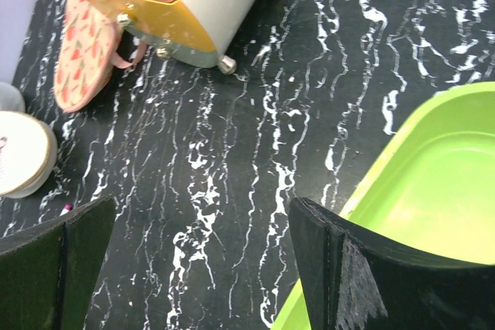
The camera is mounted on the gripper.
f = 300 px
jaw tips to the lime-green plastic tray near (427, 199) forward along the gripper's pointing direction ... 79 mm
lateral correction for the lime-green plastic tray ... 222 mm to the right
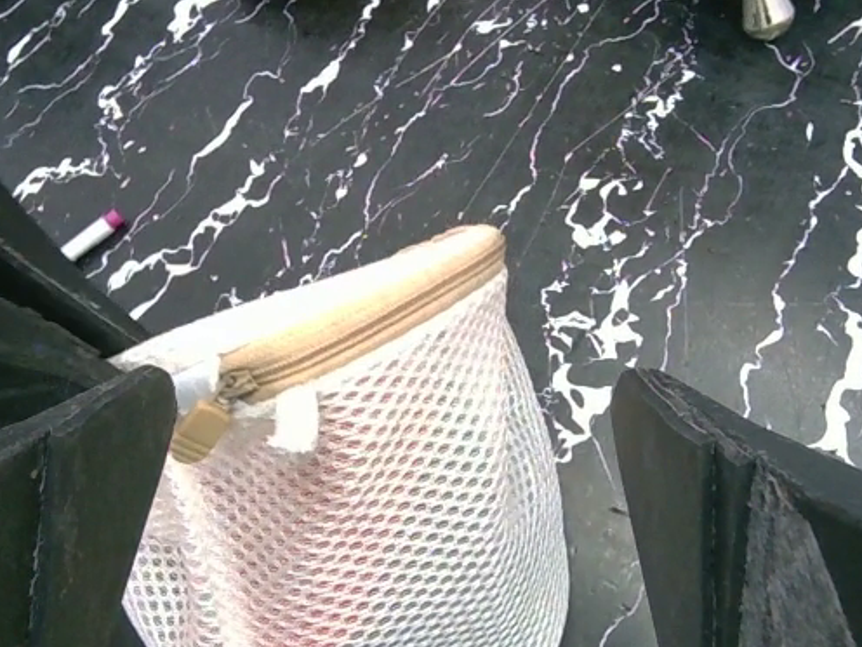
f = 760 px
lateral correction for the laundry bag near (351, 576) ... 14 mm to the left
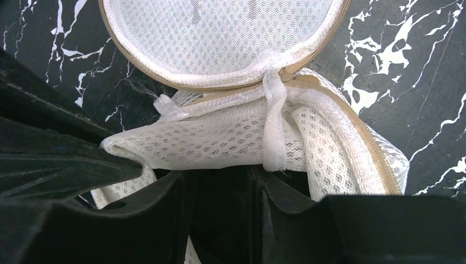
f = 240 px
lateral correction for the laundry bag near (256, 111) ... 20 mm to the right
